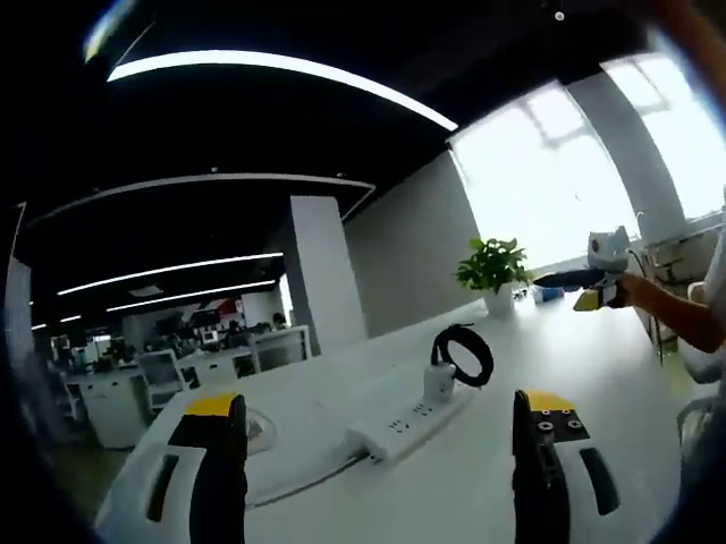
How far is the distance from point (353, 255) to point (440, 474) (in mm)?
3890

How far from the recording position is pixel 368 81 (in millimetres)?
1355

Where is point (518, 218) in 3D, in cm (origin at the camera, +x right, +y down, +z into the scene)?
(141.0, -64.6, 195.7)

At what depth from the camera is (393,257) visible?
3.31m

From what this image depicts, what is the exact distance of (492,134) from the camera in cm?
196.2

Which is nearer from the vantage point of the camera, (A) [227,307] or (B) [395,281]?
(B) [395,281]

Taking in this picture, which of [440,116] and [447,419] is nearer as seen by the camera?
[447,419]

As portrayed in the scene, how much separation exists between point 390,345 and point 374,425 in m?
0.69

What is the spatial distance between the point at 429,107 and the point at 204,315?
17.237 ft

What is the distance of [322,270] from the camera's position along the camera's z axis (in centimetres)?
304.7

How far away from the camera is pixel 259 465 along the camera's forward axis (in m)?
0.23

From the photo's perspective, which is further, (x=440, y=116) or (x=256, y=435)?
(x=440, y=116)

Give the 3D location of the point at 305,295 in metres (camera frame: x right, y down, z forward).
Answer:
(-0.838, 0.130, 2.886)

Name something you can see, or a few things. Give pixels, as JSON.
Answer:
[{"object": "desk", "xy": [477, 499]}]

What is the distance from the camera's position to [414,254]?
3.02 m

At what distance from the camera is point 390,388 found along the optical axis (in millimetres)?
469

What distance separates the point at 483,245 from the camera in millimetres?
1029

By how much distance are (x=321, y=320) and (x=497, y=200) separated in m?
2.45
